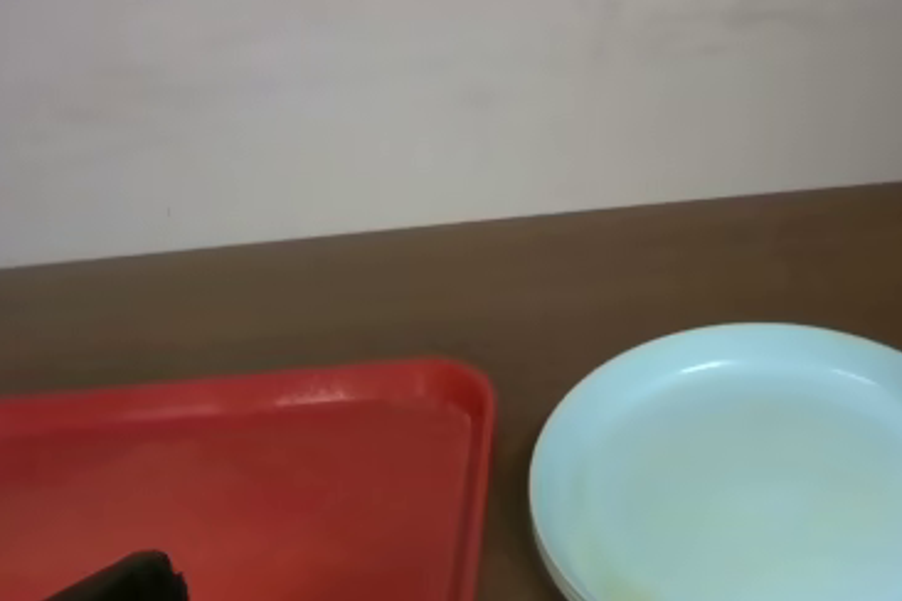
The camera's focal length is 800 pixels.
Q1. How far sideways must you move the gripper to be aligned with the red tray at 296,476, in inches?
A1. Left: 5 inches.

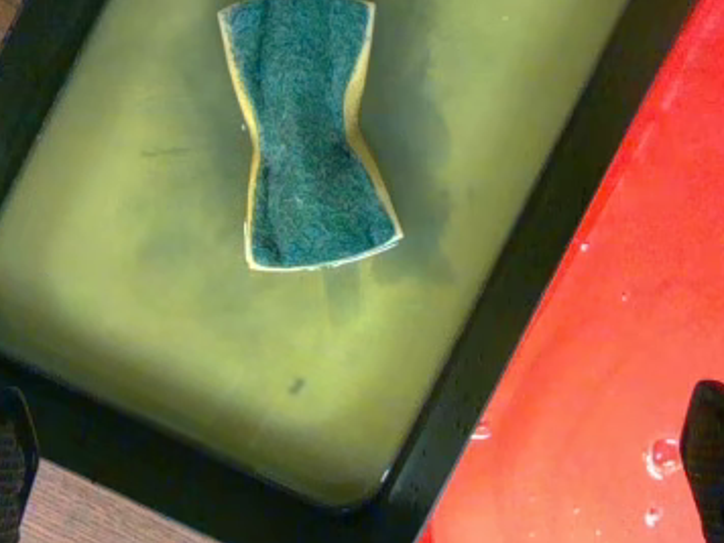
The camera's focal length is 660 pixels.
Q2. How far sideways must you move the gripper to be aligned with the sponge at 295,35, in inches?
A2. Left: 1 inch.

